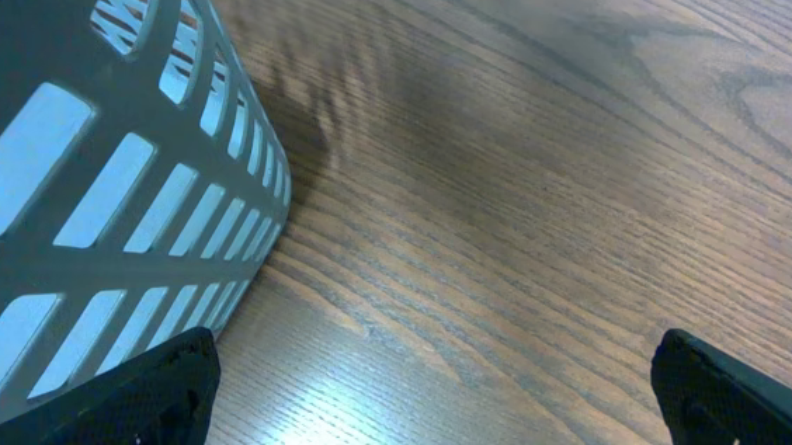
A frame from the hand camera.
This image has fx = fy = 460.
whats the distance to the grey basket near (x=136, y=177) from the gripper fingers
7.4 cm, roughly.
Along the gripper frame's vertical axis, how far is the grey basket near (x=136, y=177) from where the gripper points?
You'd move 3.2 cm up.
